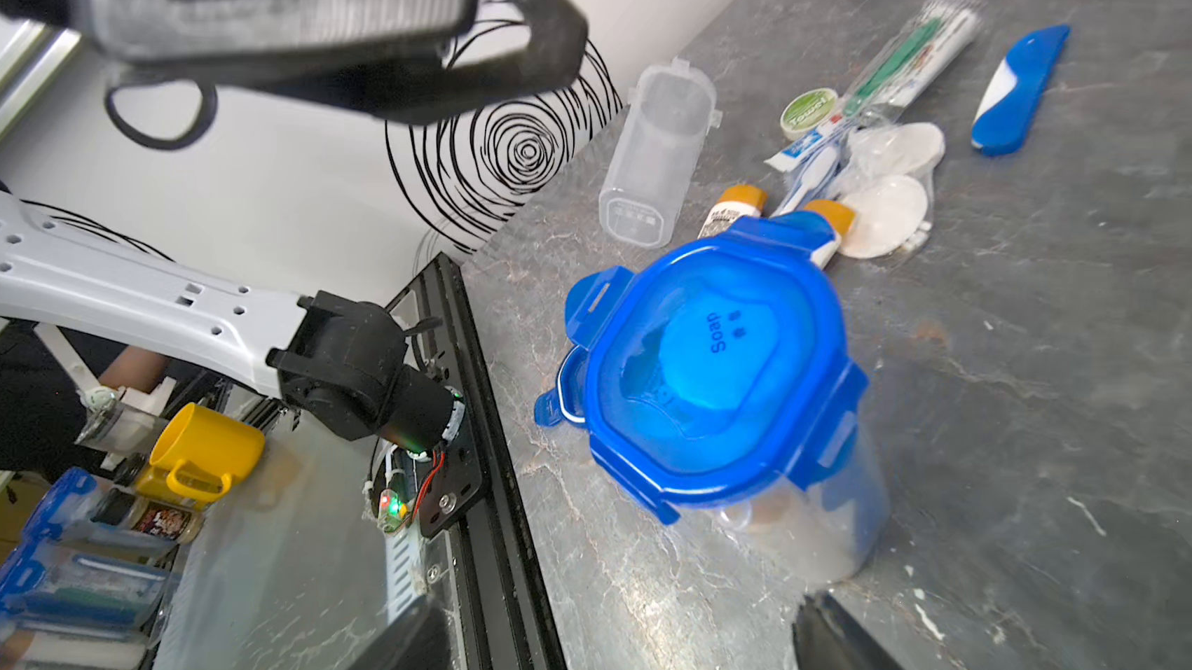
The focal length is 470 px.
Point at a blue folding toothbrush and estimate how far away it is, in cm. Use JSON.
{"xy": [1014, 92], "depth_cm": 29.5}
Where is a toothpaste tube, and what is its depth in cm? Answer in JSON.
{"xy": [808, 140], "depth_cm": 35.0}
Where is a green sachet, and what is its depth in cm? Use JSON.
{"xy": [901, 59], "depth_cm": 33.6}
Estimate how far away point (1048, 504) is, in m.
0.196
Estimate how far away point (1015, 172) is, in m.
0.275
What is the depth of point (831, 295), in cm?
13.2
